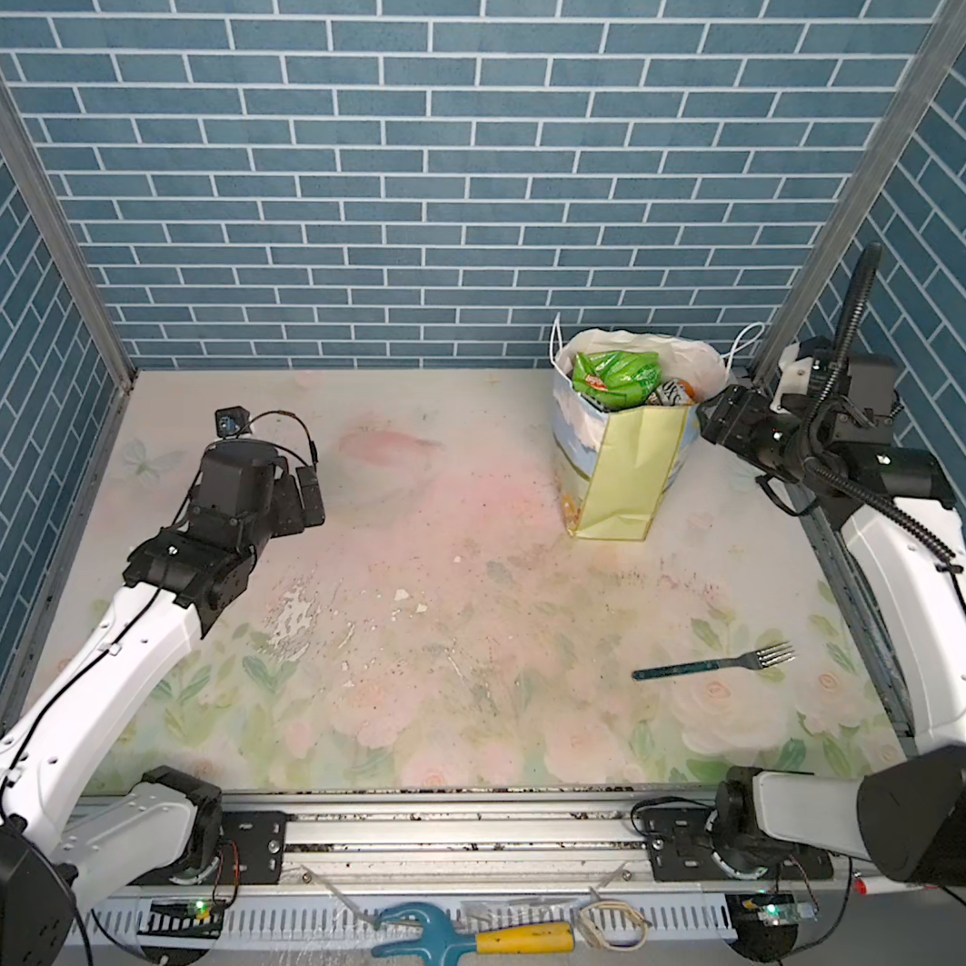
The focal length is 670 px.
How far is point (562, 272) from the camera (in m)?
1.118
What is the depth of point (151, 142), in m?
0.955
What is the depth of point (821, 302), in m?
1.122
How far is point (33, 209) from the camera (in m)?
1.002
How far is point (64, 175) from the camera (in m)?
0.994
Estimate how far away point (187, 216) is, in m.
1.043
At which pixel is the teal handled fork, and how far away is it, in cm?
(771, 655), 89.0 cm
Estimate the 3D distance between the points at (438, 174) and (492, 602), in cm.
62.9
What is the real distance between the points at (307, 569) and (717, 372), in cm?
64.5
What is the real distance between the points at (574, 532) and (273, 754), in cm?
52.0
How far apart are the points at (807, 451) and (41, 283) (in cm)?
105.0
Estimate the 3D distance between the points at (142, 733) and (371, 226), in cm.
78.3
